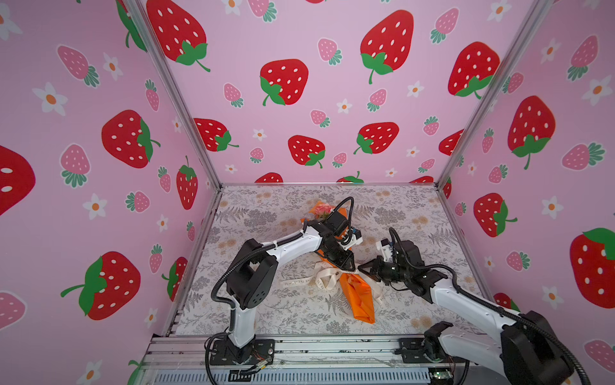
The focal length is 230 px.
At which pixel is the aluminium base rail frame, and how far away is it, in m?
(170, 360), 0.743 m
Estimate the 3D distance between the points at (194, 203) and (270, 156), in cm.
41.1
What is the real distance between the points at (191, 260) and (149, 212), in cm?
32.9
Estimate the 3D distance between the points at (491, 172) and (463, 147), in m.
0.209
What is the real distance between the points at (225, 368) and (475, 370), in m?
0.775
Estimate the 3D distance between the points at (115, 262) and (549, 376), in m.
0.996
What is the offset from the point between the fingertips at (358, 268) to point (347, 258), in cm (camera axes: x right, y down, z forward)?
-4.8, -4.9, -6.9
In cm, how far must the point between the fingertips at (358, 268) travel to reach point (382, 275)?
10.8
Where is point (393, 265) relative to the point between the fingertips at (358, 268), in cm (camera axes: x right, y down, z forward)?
9.5, -3.5, -9.6
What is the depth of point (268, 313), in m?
0.832
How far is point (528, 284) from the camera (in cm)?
78.3
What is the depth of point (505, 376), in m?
0.453
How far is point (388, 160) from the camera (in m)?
1.161
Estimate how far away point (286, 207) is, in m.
1.149
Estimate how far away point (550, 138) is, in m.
0.678
